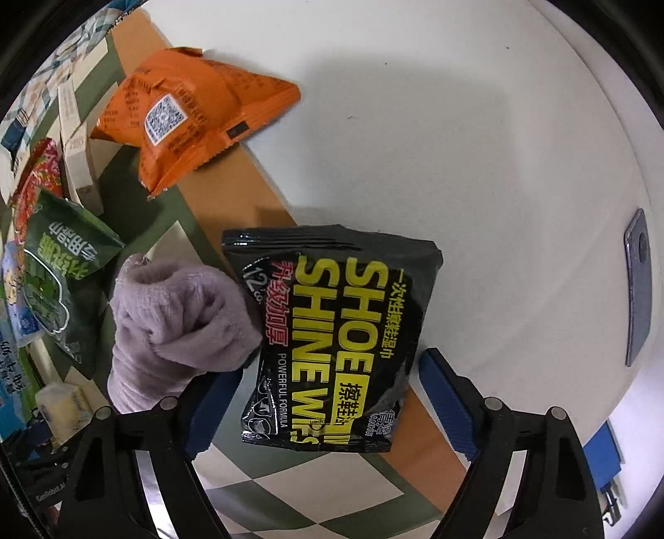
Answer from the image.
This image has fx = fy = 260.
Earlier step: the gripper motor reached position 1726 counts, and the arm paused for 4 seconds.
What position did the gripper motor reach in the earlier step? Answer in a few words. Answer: 1726 counts
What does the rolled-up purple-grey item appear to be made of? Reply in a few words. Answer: Soft, fluffy fabric
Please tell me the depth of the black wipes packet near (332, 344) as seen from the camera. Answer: 8.4 cm.
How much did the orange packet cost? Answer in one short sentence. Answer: I can't tell the orange packet's price from the photo.
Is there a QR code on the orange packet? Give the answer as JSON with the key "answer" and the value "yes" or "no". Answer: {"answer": "yes"}
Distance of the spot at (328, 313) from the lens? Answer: 8.1 cm.
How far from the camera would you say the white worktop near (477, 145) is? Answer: 8.6 cm.
